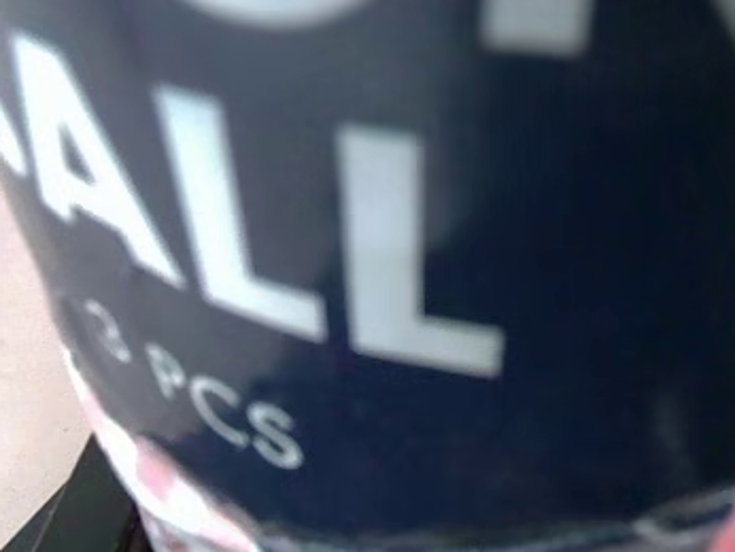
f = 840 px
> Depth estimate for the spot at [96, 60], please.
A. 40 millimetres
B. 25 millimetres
A
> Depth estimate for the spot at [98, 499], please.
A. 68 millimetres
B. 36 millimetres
A
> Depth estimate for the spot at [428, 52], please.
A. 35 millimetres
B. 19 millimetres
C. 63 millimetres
A
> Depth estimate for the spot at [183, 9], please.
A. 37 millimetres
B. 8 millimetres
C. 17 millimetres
A
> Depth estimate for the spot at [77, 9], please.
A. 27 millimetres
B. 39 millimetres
B
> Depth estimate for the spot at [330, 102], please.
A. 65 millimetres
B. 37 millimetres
B
